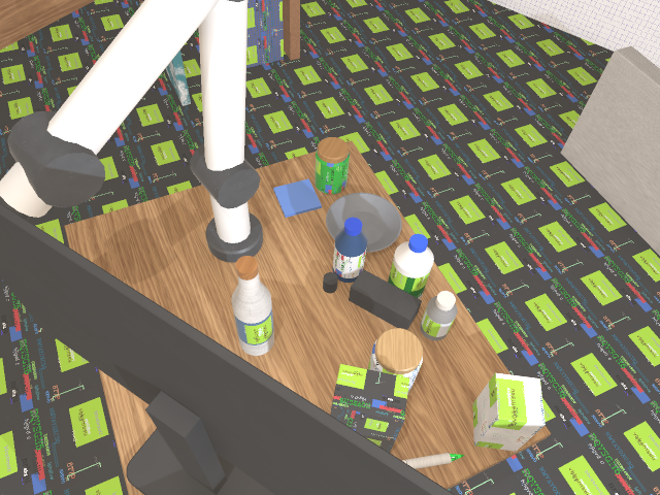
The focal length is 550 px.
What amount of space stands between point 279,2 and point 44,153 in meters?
2.298

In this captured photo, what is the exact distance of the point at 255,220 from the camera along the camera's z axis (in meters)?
1.060

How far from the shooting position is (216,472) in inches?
29.16

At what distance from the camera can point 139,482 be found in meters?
0.802

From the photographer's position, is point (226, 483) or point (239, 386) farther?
point (226, 483)

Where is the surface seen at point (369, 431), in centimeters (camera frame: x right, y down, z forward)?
(5.6, 26.1, 78.7)

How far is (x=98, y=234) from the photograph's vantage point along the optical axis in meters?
1.067

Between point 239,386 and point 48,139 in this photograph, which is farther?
point 48,139

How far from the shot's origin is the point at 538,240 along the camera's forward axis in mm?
2293

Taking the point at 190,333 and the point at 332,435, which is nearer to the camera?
the point at 332,435

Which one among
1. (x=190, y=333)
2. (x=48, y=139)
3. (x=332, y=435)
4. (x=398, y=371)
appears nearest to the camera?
(x=332, y=435)

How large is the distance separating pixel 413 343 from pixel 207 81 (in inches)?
18.73

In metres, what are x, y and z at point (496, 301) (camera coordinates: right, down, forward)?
(0.634, 0.206, 2.112)

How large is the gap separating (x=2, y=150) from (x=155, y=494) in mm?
2196

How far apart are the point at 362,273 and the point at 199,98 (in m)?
2.021

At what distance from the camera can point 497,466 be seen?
1.756 meters

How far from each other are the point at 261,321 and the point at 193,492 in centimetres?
26.1

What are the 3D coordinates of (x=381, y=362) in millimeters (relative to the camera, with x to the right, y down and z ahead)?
(75, 168, 811)

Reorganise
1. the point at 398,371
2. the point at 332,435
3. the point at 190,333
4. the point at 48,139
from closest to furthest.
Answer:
the point at 332,435 < the point at 190,333 < the point at 48,139 < the point at 398,371

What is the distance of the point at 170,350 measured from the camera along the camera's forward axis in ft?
1.514

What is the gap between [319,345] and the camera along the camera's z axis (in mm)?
951

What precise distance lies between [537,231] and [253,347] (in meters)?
1.744

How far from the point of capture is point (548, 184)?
97.79 inches
